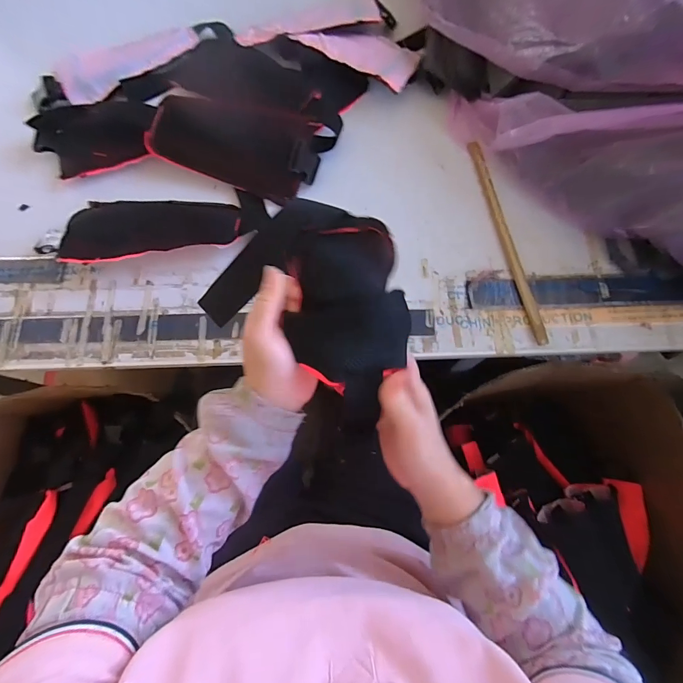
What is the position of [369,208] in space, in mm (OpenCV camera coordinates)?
(43, -201, 576)

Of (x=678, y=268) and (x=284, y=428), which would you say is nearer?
(x=284, y=428)

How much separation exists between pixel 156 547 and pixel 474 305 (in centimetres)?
46.0

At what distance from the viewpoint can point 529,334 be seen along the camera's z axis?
1.707 feet

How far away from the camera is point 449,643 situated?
0.838ft

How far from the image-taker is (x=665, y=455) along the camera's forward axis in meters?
0.750

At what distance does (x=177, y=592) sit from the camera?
321 mm

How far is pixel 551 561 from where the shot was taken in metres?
0.328

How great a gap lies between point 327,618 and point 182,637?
9.7 cm

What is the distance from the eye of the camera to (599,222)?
1.734 feet

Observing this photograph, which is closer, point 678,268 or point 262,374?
point 262,374

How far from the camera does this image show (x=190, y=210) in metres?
0.580

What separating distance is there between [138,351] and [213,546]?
30.4 centimetres

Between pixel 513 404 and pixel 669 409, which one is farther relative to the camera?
pixel 513 404

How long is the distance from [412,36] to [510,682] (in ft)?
2.783

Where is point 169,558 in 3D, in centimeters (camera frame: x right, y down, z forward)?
(-13.9, 17.5, 30.8)

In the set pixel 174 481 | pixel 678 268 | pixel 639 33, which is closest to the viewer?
pixel 174 481

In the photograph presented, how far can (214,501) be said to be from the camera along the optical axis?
12.84 inches

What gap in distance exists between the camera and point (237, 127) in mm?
566

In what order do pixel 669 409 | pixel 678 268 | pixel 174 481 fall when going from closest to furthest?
pixel 174 481 → pixel 678 268 → pixel 669 409

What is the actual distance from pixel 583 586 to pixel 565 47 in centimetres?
91.2

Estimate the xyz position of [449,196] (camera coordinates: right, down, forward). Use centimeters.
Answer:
(16.5, -22.2, 58.2)

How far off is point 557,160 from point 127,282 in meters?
0.633
